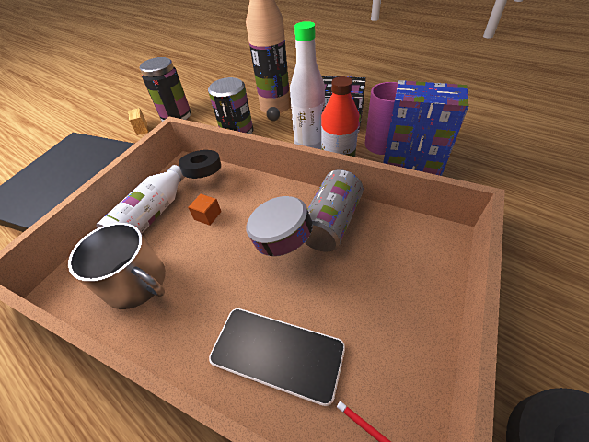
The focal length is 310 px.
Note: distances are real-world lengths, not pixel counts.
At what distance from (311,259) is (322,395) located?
0.597 feet

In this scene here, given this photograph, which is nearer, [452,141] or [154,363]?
[154,363]

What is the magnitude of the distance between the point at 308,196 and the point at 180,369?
1.068ft

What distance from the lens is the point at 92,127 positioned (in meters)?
0.756

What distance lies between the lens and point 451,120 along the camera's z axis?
44.9 centimetres

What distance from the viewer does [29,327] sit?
42.3 cm

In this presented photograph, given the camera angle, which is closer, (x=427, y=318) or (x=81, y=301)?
(x=427, y=318)

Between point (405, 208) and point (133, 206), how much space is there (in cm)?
43.6

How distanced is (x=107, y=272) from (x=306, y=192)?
13.33 inches

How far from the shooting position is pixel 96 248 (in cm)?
43.0

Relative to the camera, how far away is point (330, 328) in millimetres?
389

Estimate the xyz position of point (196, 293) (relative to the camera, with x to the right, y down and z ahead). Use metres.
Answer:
(-0.139, 0.102, 0.435)

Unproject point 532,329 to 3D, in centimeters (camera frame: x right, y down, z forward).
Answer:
(29.0, 13.2, 37.4)

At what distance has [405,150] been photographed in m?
0.509

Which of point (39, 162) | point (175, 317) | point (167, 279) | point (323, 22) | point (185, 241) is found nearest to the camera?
point (175, 317)

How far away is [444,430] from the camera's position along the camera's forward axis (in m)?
0.313

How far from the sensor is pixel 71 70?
998mm
